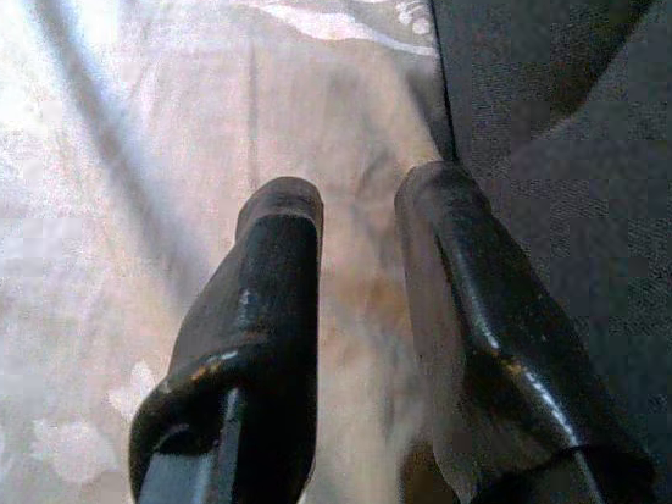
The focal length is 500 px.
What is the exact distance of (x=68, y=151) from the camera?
22.3 centimetres

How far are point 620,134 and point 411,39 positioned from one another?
0.524 ft

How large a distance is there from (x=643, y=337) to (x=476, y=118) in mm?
134

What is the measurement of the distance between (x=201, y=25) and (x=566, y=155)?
19.8 cm

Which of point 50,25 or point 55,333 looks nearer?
point 55,333

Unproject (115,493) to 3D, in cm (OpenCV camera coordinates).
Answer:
(-7.3, 8.0, 16.9)

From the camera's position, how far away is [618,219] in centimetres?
13.5

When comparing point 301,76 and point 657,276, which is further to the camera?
point 301,76

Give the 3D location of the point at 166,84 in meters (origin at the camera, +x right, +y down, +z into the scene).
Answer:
(-0.083, -0.082, 0.240)

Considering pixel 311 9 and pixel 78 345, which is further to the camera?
pixel 311 9

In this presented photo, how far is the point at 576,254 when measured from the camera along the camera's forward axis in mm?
155

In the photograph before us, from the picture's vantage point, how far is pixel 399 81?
0.25 m

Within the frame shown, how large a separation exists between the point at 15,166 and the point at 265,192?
0.18m

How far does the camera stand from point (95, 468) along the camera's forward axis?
171 mm

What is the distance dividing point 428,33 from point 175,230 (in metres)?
0.17

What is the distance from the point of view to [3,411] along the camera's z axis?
17.8 cm

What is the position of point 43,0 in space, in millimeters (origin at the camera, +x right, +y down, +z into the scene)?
(-157, -135, 264)

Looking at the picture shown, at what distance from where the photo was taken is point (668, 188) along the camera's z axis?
11.7 centimetres

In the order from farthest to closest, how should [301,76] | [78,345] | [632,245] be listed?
[301,76] > [78,345] > [632,245]

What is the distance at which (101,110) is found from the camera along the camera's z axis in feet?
0.76

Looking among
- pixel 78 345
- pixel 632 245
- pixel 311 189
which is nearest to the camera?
pixel 311 189

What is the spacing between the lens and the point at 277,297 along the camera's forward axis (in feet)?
0.21
